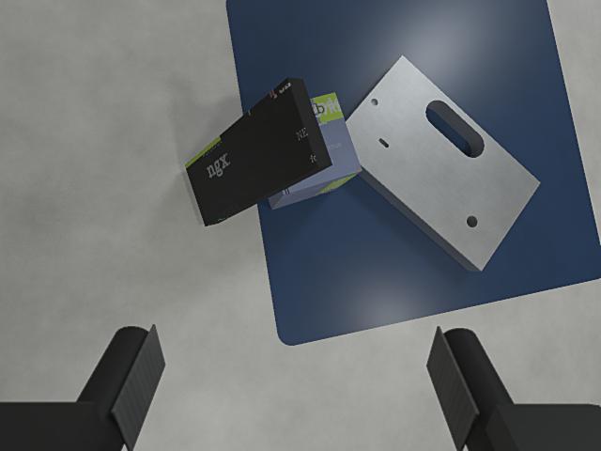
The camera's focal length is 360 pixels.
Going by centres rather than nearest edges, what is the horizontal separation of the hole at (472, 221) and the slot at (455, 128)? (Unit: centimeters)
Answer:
9.8
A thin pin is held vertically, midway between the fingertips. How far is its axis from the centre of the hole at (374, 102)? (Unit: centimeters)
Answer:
21.8
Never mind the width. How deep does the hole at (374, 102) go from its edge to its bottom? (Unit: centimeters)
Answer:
0.3
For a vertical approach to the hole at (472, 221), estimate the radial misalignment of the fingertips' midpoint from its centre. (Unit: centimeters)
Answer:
23.1
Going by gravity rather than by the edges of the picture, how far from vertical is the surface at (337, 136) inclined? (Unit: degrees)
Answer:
90
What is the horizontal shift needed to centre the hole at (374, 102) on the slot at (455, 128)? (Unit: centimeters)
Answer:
9.1
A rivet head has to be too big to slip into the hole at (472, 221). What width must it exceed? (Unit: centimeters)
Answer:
1.2
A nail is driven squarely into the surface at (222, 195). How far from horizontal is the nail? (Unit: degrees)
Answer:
33
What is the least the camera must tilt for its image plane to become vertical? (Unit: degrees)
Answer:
78
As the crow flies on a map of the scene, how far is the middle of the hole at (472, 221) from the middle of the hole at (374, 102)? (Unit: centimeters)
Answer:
15.7
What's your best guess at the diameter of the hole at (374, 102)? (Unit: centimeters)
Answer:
0.8
